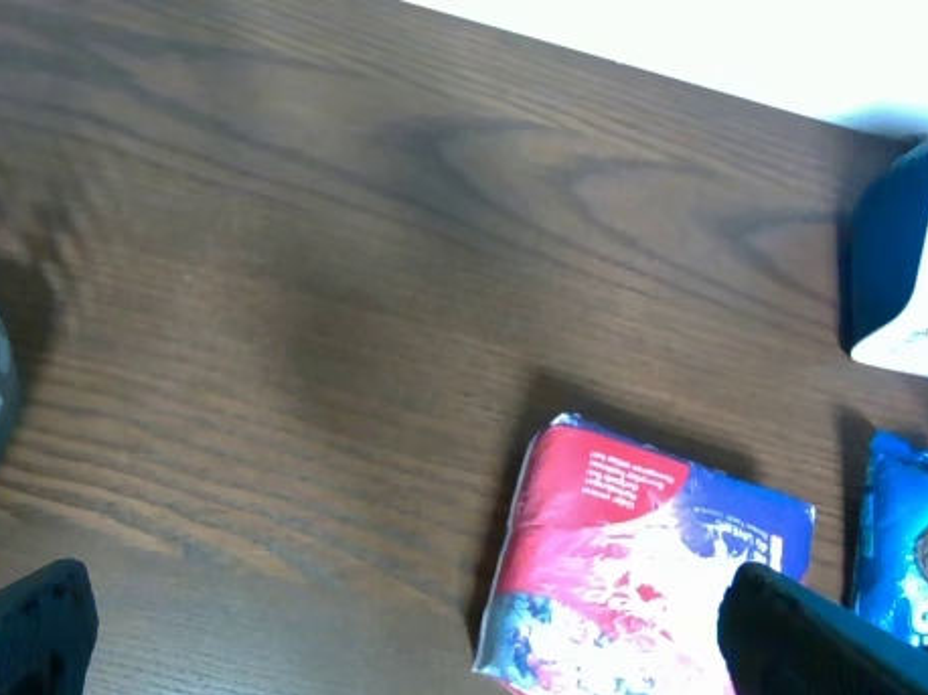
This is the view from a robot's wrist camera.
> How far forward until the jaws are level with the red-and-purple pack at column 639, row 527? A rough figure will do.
About 15 centimetres
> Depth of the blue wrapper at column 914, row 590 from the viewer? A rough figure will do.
About 32 centimetres
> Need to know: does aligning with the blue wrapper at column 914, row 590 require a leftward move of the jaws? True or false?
False
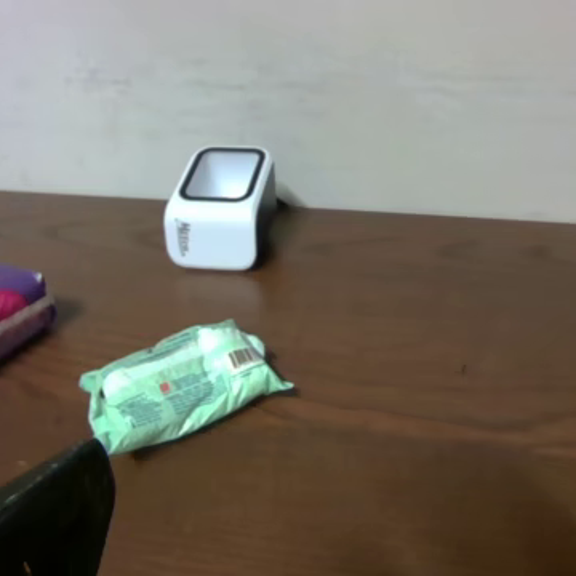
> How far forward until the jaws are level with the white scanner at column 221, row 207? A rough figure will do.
About 39 centimetres
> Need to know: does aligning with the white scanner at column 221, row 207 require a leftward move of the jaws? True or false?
True
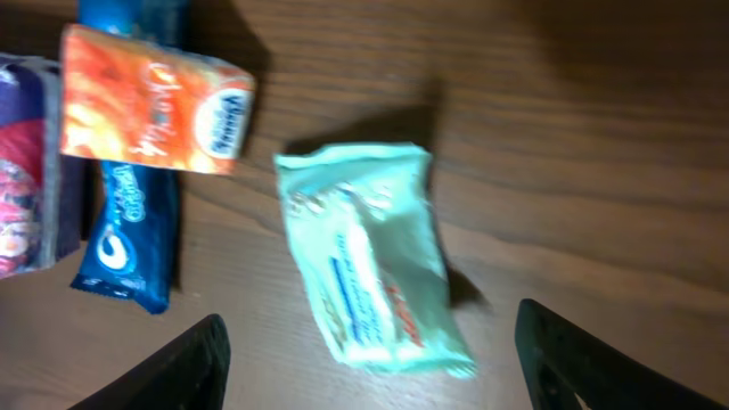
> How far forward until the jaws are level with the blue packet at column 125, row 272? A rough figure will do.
About 11 centimetres
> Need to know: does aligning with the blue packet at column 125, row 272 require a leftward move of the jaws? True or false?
True
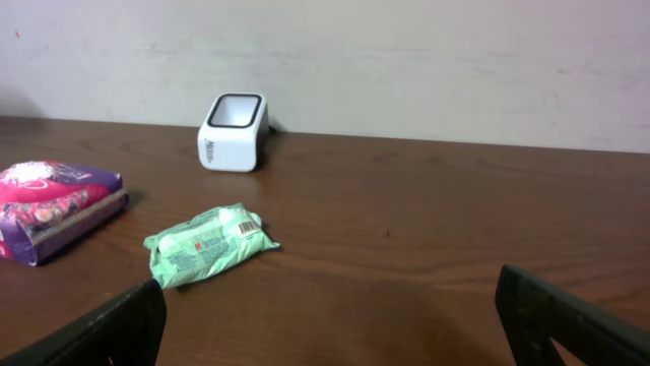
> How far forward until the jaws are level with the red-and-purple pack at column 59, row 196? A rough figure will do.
About 23 centimetres
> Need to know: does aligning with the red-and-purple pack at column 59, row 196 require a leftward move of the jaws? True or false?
True
